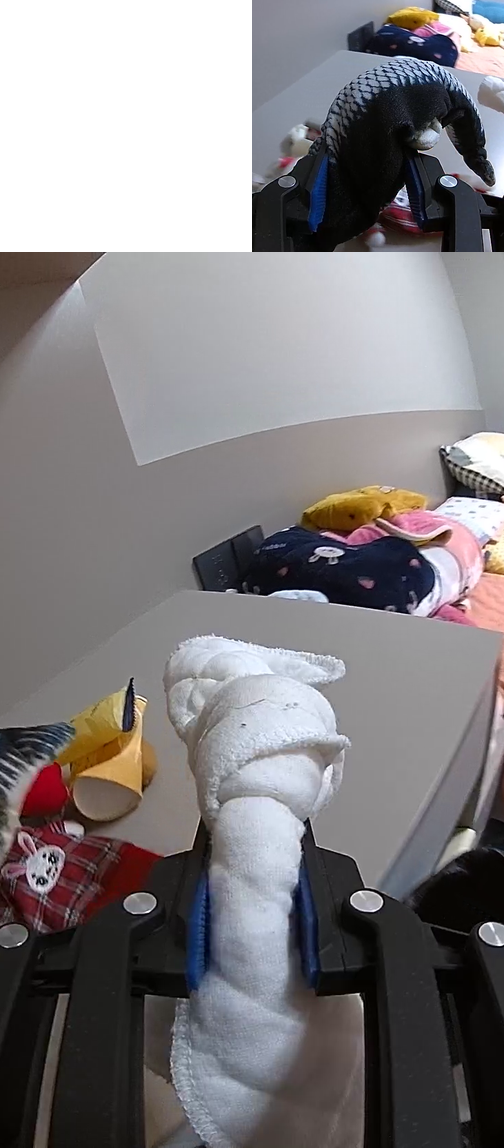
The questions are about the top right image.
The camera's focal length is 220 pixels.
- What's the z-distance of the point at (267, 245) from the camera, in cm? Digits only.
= 5.2
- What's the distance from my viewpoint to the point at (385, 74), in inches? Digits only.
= 4.2
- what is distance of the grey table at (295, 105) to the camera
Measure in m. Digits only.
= 0.443
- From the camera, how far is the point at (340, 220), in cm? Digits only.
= 10.3
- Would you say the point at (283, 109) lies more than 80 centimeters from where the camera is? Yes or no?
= No
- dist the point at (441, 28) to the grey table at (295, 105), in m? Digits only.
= 0.768
